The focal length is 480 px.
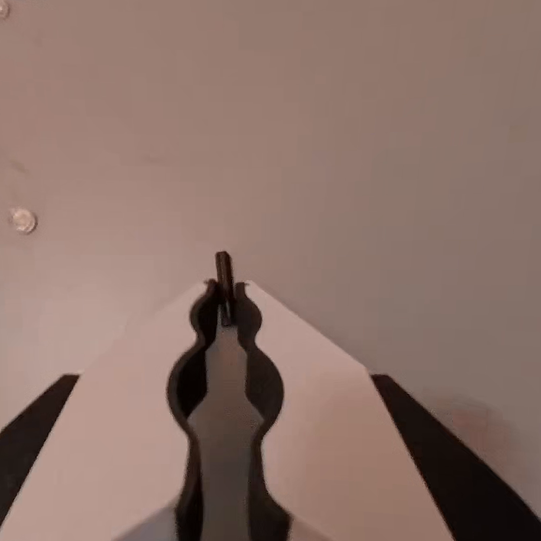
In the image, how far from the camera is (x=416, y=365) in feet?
0.498

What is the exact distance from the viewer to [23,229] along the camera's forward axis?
0.506 ft

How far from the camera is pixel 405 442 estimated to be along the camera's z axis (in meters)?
0.080

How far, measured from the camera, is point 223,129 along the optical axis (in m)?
0.168

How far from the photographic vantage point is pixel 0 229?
155mm

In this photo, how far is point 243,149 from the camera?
0.548ft

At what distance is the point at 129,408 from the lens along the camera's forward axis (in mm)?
83

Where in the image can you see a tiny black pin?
[223,282]

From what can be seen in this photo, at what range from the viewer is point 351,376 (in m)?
0.096
